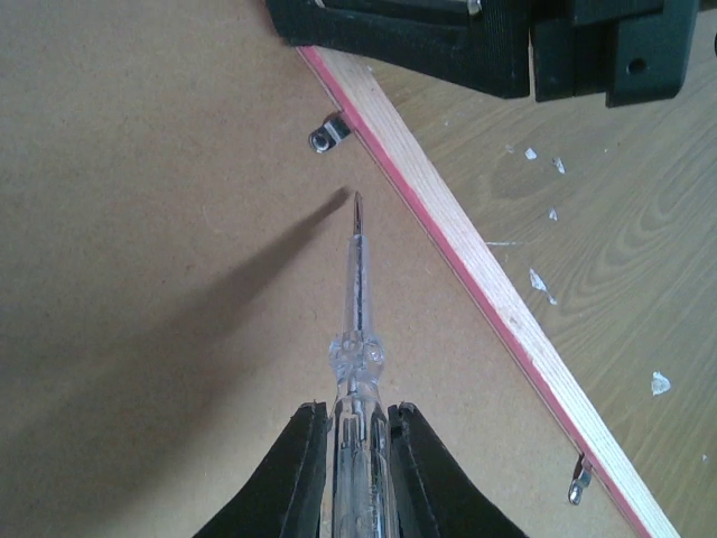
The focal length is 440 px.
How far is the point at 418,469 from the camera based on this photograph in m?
0.064

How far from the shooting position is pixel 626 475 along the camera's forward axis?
217 mm

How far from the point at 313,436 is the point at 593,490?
193 mm

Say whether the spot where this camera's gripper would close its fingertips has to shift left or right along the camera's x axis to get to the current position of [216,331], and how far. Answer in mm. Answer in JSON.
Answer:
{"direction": "left", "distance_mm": 43}

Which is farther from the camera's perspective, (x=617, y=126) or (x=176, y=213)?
(x=617, y=126)

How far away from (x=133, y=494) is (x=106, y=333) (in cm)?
4.5

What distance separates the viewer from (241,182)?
142mm

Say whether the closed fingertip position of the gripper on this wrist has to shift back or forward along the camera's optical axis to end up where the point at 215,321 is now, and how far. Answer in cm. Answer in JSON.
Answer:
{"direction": "forward", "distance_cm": 3.9}

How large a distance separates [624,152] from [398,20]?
19.3cm

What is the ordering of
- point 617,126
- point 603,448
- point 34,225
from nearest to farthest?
point 34,225
point 603,448
point 617,126

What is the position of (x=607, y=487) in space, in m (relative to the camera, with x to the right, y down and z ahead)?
(0.122, 0.104, 0.212)

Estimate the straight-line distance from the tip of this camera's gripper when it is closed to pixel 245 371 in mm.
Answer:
54

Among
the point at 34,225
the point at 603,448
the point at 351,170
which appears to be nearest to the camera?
the point at 34,225

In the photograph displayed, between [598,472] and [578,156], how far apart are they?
15.9 cm

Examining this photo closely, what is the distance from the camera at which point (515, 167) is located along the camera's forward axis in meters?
0.206

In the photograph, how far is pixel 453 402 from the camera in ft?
0.568

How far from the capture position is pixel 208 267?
5.30 inches

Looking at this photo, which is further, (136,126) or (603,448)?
(603,448)

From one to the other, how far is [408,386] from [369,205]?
6.9cm

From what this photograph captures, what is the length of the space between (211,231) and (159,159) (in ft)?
0.085

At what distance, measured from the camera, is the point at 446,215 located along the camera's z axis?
174mm

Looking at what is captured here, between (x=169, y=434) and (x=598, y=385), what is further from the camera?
(x=598, y=385)

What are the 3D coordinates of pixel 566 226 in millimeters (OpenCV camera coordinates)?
(105, -23, 219)

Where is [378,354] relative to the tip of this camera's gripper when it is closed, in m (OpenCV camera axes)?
(0.004, -0.015, 0.011)

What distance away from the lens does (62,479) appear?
112mm

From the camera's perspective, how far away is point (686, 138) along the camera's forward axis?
0.946ft

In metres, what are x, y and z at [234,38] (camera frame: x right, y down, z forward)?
(-0.041, -0.079, 0.147)
